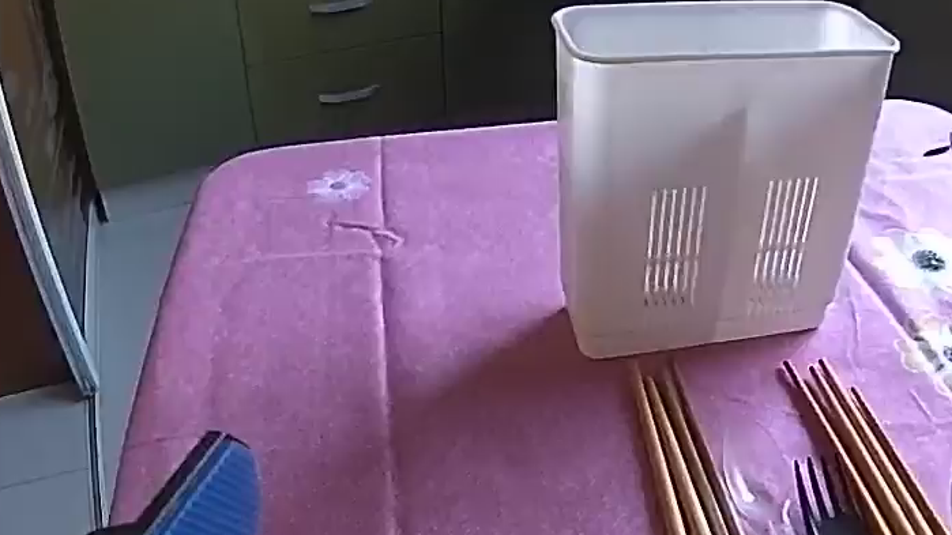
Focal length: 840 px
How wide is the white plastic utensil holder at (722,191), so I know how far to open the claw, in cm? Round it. Approximately 14cm
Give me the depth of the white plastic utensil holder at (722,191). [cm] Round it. Approximately 36cm
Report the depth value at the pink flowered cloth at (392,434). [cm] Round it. Approximately 36cm
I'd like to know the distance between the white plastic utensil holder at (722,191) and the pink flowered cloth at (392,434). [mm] Approximately 181mm
